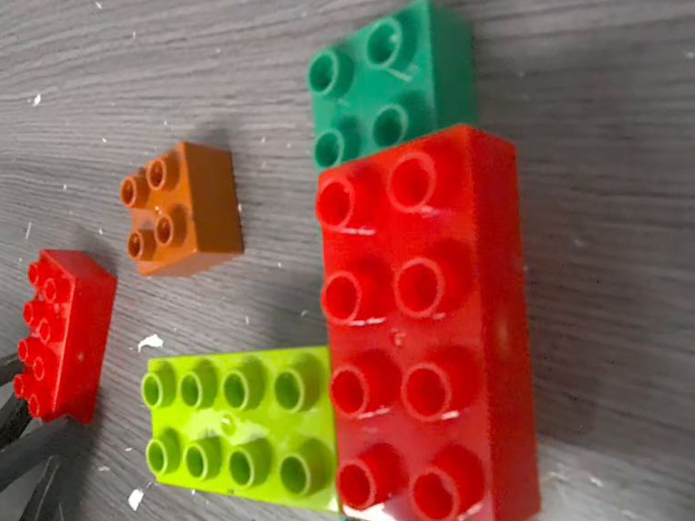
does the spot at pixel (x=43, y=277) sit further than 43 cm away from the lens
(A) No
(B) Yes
A

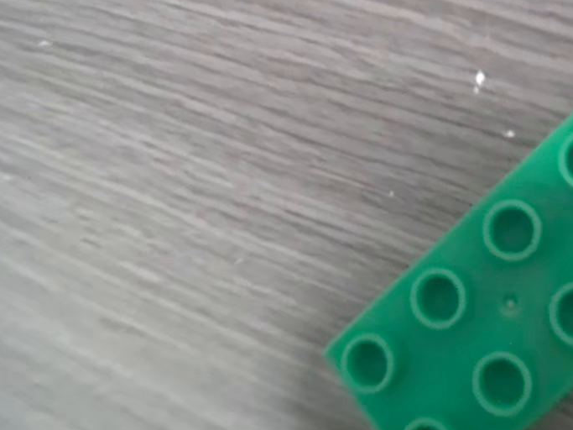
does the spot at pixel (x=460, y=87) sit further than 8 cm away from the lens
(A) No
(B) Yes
B

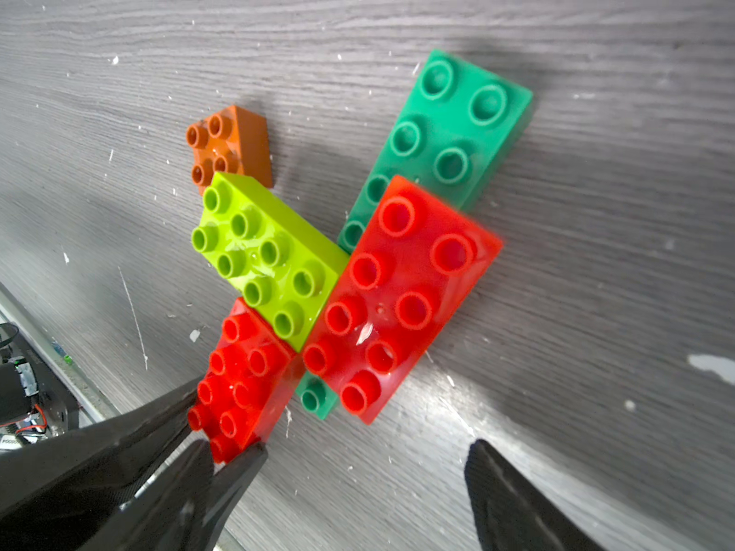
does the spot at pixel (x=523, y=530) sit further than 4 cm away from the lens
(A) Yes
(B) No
A

